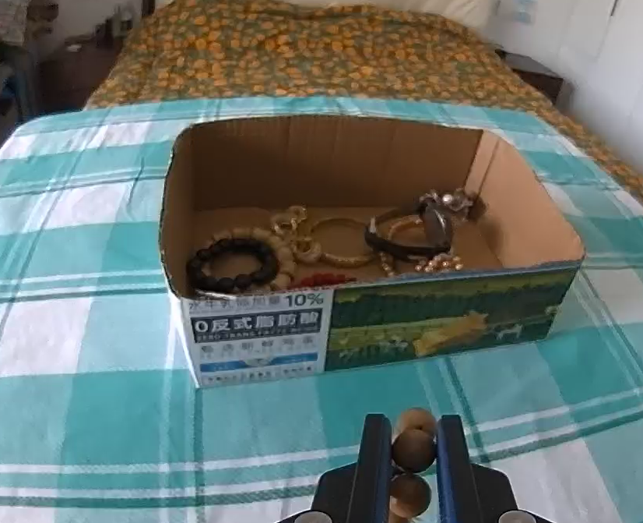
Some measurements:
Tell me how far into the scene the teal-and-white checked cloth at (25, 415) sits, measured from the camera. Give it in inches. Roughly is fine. Approximately 10 inches.
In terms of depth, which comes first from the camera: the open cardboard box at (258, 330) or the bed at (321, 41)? It looks like the open cardboard box is nearer.
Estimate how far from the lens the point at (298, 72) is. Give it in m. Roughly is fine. The depth is 1.66 meters.
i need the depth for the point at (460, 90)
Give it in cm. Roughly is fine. Maybe 171 centimeters.
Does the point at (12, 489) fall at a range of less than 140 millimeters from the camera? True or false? false
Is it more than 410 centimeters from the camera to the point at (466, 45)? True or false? false
